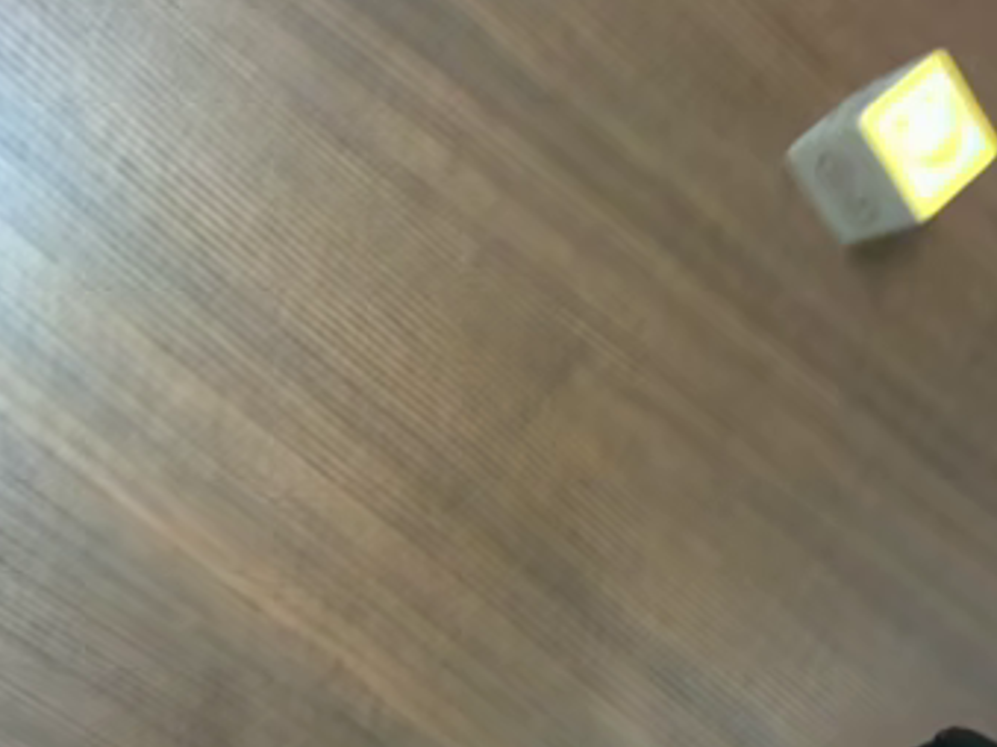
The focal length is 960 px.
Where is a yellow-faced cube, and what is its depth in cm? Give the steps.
Position in the image: (927, 133)
Endpoints: (896, 79), (963, 186)
Size in pixels = √((963 - 896)² + (186 - 79)²) = 126 px
Actual size ≈ 3.0 cm
Depth = focal length · actual size / size in pixels = 960 · 3.0 / 126 = 22.9 cm
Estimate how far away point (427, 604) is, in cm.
22.1
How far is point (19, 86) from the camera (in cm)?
19.9
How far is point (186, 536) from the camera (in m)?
0.207
